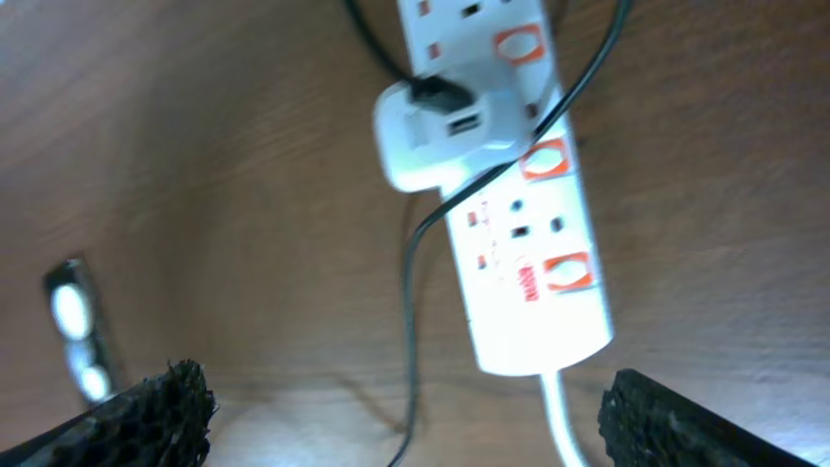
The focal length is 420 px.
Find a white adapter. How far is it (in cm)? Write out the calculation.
Position in the image: (438, 147)
Opposite edges: (380, 148), (523, 103)
Apparent size = √((523 − 380)² + (148 − 103)²) = 150 px
Physical size ≈ 6.5 cm
Distance from the camera = focal length × physical size / apparent size = 420 × 6.5 / 150 = 18.2 cm
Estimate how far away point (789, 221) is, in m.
0.18
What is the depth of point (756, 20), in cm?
17.8
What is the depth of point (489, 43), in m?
0.20
